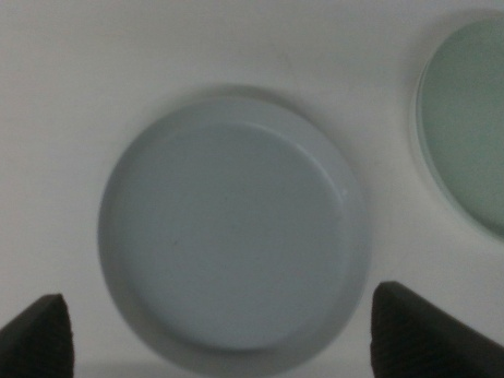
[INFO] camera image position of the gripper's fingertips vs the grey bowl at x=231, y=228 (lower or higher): Lower
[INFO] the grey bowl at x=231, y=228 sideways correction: Right: 1.1 cm
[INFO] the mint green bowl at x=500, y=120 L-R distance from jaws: Right: 22.4 cm
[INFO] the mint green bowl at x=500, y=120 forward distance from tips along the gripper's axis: 28.0 cm
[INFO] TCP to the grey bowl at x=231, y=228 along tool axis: 20.1 cm
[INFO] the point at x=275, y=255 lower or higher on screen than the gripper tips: Higher
